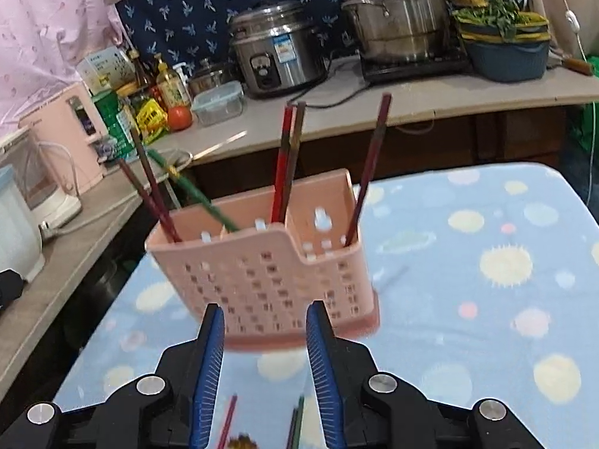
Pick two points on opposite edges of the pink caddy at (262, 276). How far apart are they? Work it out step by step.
Real size ≈ 15.8 cm
Edges: (243, 192), (280, 348)
Size in pixels = √((280 − 243)² + (348 − 192)²) = 160 px
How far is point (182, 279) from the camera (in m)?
0.331
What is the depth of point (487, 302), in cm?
30.5
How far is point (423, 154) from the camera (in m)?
0.800
